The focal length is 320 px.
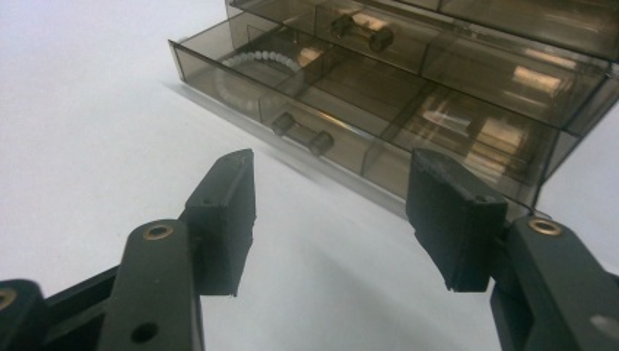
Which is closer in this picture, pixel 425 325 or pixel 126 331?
pixel 126 331

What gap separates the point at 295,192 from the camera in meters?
0.169

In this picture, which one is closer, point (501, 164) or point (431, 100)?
point (501, 164)

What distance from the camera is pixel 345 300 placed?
0.133 meters

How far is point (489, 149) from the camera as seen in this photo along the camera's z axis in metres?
0.189

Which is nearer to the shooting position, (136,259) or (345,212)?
(136,259)

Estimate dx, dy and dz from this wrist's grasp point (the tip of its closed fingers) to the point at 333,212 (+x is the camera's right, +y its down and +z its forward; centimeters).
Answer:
(0.4, 1.3, 4.9)

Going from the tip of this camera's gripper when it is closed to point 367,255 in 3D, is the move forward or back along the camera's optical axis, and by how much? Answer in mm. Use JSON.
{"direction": "forward", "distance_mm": 34}

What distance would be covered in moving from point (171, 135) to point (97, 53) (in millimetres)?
133

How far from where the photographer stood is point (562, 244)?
0.063 meters

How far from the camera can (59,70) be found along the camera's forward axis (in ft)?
0.789

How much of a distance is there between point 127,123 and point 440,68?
19.0cm

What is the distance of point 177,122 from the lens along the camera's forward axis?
0.204m

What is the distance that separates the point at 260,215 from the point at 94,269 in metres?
0.076

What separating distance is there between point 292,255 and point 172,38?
0.765ft

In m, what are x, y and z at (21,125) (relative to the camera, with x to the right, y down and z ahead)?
(-0.182, -0.032, 0.199)

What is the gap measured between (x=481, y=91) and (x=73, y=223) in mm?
215

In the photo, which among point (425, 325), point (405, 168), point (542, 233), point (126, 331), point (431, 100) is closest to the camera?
point (126, 331)

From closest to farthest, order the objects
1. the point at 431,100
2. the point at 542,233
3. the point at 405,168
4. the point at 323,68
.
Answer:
the point at 542,233 → the point at 405,168 → the point at 431,100 → the point at 323,68

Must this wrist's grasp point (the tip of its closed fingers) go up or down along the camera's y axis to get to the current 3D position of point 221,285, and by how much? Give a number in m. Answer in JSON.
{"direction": "down", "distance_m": 0.020}

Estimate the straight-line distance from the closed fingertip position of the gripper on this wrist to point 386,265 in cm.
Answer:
5.3

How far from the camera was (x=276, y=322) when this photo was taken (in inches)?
4.98

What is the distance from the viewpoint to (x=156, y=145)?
19.0cm

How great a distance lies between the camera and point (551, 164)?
0.498 feet

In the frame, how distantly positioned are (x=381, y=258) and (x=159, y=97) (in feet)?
0.598

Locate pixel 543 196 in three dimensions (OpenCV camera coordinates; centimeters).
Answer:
(12.9, 1.2, 17.3)

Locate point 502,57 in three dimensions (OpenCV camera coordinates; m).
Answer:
(0.093, -0.056, 0.151)
